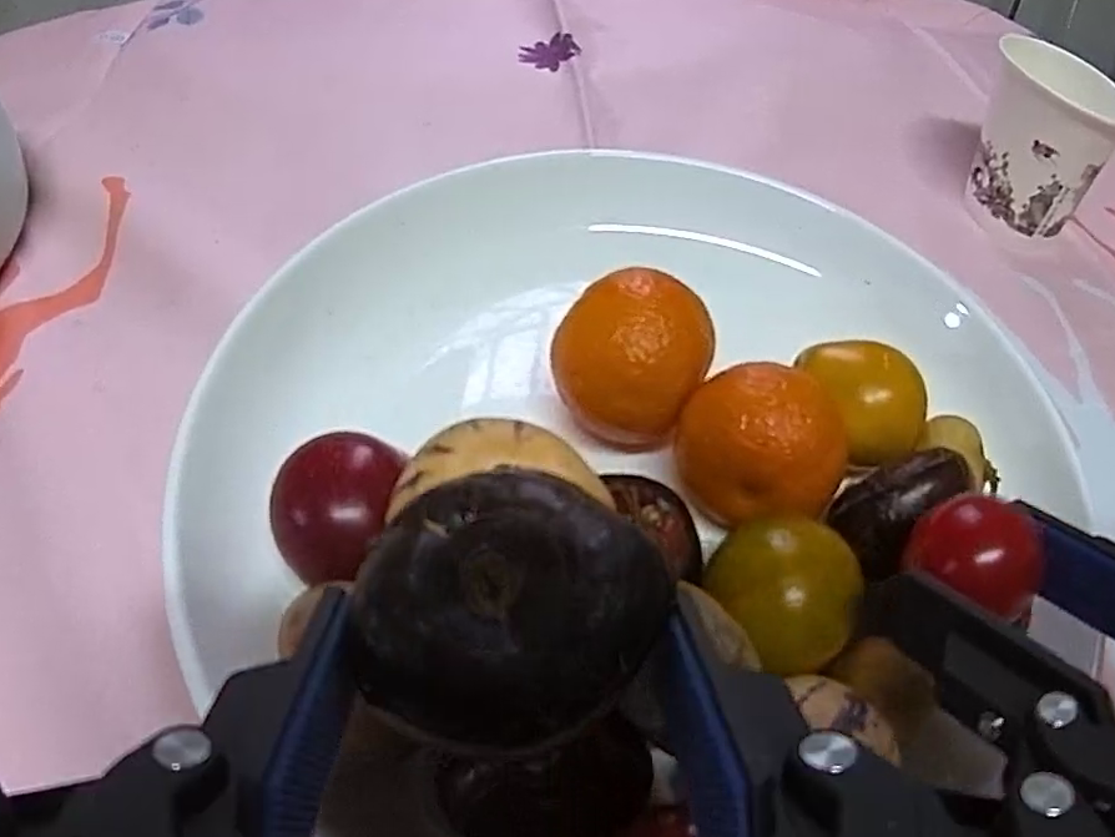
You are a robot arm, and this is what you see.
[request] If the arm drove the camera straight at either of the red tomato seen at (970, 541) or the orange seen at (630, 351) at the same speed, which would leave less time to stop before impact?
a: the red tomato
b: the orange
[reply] a
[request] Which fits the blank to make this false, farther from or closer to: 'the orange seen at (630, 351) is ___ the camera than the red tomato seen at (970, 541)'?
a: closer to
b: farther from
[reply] a
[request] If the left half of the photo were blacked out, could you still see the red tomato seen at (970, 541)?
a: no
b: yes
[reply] b
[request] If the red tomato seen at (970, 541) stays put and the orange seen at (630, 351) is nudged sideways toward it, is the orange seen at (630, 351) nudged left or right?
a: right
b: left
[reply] a
